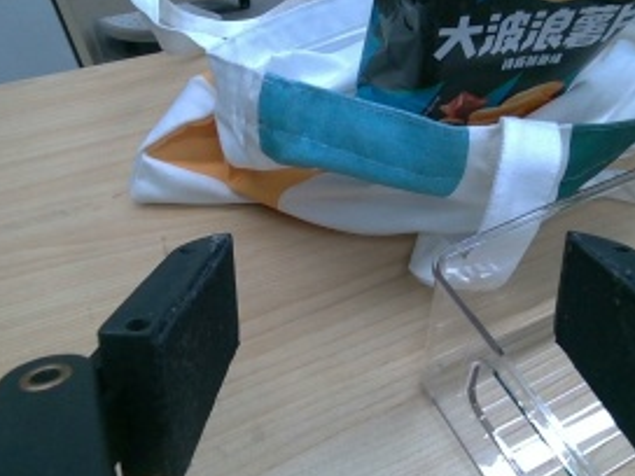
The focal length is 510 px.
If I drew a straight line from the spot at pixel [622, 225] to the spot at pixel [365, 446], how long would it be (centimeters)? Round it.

About 20 cm.

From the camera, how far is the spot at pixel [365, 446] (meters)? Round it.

About 0.21 m.

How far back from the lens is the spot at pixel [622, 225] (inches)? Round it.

About 11 in.

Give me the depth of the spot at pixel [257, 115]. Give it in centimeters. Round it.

About 22 cm.

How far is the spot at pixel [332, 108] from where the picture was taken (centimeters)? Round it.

About 21 cm.

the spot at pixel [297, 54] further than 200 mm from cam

Yep.

